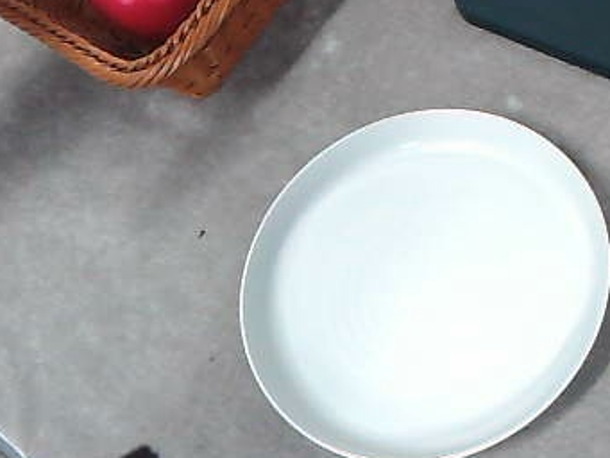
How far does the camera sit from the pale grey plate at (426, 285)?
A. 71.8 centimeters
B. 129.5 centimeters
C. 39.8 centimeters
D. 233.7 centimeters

C.

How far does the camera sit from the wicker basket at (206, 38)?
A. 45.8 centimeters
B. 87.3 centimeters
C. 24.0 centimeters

A.

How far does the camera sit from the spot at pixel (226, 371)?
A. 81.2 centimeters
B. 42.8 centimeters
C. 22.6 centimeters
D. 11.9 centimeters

B.

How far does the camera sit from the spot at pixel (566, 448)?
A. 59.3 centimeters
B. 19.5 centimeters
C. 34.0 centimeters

C.

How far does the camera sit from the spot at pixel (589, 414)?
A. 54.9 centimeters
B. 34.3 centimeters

B.

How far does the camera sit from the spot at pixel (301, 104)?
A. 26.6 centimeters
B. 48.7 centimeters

B.

